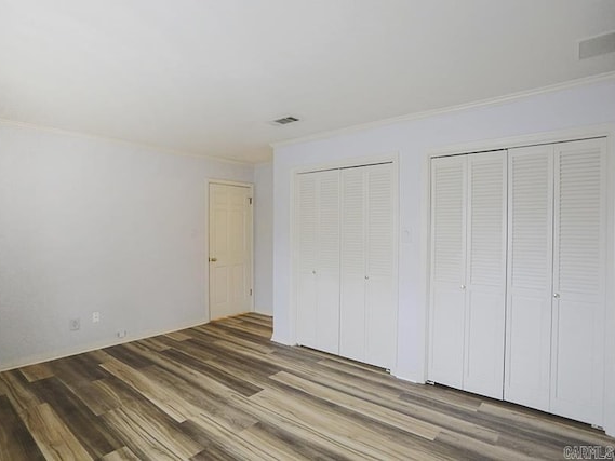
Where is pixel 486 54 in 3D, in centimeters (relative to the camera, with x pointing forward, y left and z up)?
(212, -107, 106)

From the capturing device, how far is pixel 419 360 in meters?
3.25

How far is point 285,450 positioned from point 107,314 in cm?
292

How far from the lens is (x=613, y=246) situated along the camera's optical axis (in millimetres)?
2438

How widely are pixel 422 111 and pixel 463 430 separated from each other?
2.57m

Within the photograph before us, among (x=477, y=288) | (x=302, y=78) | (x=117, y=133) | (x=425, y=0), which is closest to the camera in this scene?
(x=425, y=0)

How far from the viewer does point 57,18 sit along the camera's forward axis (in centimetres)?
170

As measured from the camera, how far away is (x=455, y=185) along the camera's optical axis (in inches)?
122

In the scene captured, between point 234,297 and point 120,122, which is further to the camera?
point 234,297

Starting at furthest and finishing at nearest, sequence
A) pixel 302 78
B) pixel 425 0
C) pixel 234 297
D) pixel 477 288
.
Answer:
pixel 234 297 > pixel 477 288 > pixel 302 78 > pixel 425 0

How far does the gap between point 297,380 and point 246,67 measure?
106 inches

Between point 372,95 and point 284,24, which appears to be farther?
point 372,95

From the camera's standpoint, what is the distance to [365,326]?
11.9 ft

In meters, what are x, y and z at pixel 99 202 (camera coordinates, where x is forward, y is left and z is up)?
(3.96, 2.43, 0.33)

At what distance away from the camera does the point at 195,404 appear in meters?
2.77

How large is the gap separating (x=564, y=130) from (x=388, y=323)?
7.09ft

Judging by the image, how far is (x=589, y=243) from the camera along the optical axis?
255 cm

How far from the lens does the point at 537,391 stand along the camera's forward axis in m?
2.74

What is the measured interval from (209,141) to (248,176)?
4.95 ft

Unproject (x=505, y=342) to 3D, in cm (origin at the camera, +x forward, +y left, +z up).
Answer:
(287, -160, -91)

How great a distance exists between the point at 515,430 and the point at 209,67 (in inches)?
128

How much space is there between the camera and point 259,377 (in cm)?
331

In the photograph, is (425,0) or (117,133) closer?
(425,0)
